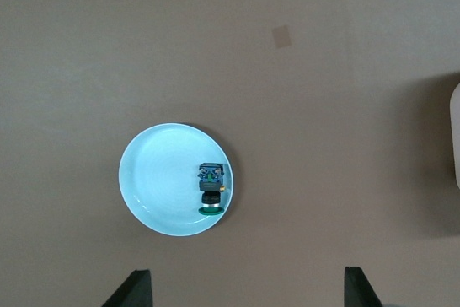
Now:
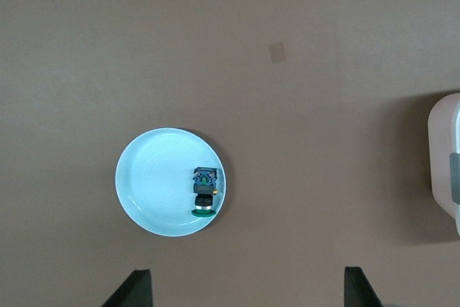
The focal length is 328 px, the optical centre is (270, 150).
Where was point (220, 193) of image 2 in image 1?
[227, 190]
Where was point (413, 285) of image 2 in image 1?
[437, 281]
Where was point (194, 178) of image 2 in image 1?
[199, 175]
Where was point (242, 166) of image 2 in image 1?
[249, 160]
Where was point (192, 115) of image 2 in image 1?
[195, 108]
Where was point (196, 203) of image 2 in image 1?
[203, 201]
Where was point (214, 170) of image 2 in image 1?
[220, 166]
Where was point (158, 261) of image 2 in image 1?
[166, 263]
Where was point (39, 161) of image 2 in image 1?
[42, 163]
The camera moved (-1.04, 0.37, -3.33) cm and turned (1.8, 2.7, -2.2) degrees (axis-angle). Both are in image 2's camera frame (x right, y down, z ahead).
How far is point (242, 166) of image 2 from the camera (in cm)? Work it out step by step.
In image 1: (249, 160)
Lens distortion: small
With the camera's turn undone = (249, 160) rotated by (-1.8, -2.7, 2.2) degrees = (233, 169)
Shift in x = 233 - 242 = -9 px, too small to triangulate
Depth by eye ≈ 55.0 cm
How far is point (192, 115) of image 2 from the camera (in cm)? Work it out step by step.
In image 1: (195, 108)
Lens distortion: small
With the camera's turn undone = (195, 108) rotated by (-1.8, -2.7, 2.2) degrees = (180, 115)
Shift in x = 180 - 192 = -12 px
Pixels from centre = 180 - 270 = -90 px
Depth = (focal length × move right - pixels from centre × move ahead) / shift = (328 × (-1.04) - (-90) × (-3.33)) / (-12) = (-341.12 - 299.7) / (-12) = -640.82 / (-12) = 53.4 cm
